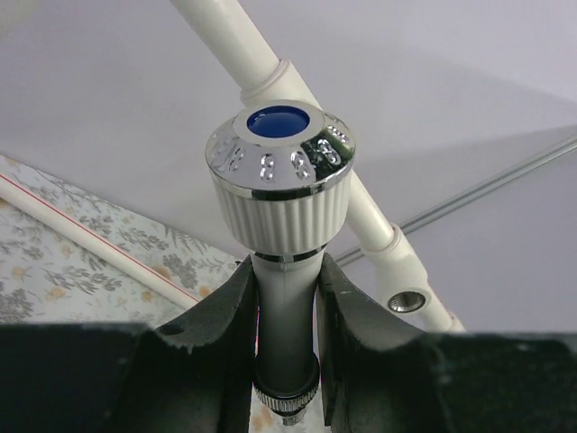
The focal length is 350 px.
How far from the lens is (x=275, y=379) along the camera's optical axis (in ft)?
0.388

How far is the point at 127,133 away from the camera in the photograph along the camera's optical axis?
49.0 centimetres

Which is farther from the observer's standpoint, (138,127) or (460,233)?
(460,233)

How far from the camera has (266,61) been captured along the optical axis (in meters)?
0.170

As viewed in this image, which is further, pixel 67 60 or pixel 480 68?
pixel 480 68

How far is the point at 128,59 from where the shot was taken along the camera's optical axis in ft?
1.345

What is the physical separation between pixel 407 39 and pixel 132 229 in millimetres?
521

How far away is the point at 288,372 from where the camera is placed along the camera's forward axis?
11.7 centimetres

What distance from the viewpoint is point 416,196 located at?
0.872 metres

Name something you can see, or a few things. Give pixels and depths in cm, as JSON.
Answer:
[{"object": "white plastic faucet", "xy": [279, 171], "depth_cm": 7.6}, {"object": "open threaded tee", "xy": [406, 300], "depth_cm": 28.7}]

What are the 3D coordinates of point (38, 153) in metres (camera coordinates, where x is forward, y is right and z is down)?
(0.474, -0.347, -0.086)

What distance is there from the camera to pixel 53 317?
1.349ft

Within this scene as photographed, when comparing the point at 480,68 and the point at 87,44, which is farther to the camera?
the point at 480,68

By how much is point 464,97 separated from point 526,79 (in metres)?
0.122

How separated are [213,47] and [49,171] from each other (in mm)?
459

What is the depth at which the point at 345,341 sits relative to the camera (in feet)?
0.221

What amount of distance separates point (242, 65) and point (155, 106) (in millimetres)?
352

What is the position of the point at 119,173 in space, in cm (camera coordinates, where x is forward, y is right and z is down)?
(54.4, -27.0, -6.8)
